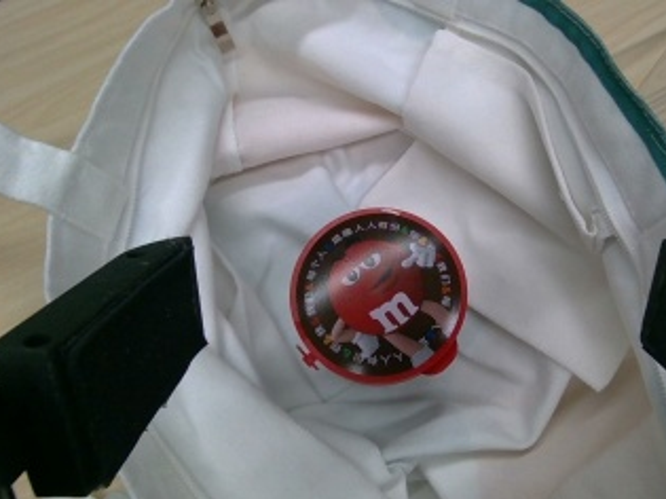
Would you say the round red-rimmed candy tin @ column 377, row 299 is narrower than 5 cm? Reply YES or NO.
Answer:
NO.
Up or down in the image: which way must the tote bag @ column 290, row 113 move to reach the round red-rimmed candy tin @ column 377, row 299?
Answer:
Down.
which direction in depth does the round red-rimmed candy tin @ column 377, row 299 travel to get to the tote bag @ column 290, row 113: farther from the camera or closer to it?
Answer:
Farther.
